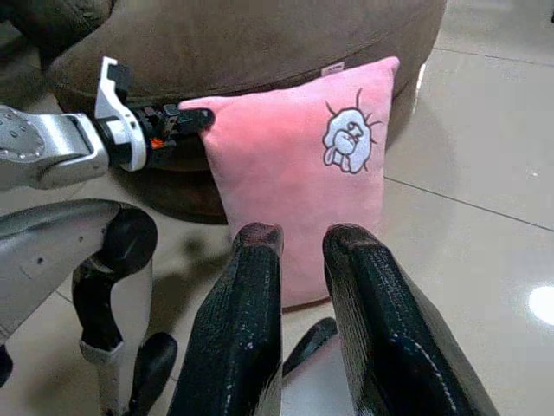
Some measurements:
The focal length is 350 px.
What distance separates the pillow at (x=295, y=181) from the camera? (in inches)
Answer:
18.1 inches.
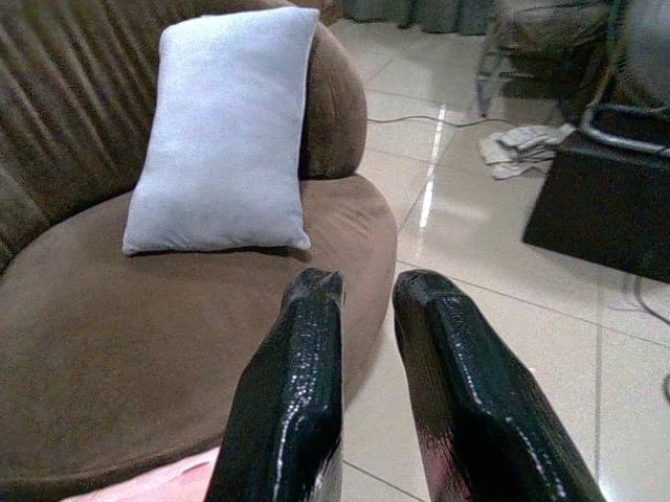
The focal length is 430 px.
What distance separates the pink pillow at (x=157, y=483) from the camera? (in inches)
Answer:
18.0 inches.
